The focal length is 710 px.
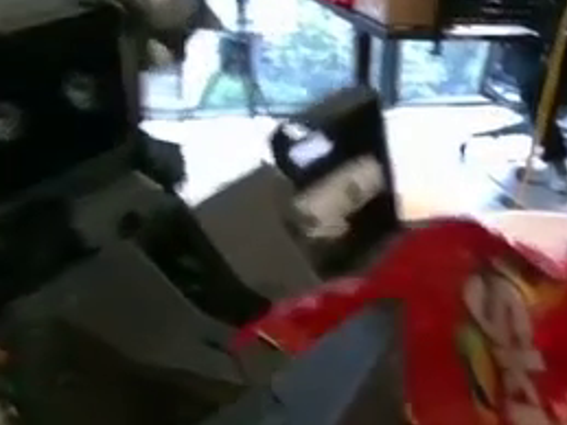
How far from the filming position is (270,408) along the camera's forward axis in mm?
71

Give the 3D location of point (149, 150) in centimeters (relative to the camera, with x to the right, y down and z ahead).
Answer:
(-3.3, -1.6, 19.8)

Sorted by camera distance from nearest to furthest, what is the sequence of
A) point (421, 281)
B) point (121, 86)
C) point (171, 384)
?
point (421, 281), point (171, 384), point (121, 86)

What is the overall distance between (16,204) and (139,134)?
3.2 centimetres

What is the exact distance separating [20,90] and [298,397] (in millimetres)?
117

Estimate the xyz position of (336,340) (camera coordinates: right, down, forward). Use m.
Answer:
(0.007, 0.015, 0.087)

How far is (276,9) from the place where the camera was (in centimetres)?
353.1

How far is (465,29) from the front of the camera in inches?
86.57

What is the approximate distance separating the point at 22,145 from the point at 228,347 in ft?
0.216

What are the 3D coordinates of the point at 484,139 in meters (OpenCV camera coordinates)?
(0.985, -0.362, 3.396)

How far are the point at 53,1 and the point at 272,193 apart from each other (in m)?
0.062

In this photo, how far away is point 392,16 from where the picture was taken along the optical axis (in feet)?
7.208

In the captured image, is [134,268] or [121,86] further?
[121,86]

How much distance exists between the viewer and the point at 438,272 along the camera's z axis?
110 millimetres

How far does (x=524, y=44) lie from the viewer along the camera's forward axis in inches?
96.04

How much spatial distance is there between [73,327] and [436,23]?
2195mm

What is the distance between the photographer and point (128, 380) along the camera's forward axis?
0.152 metres

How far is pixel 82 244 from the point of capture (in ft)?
0.579

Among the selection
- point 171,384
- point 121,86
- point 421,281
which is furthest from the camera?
point 121,86

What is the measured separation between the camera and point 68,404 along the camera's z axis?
0.501 feet

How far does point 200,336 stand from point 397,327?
6.4 cm
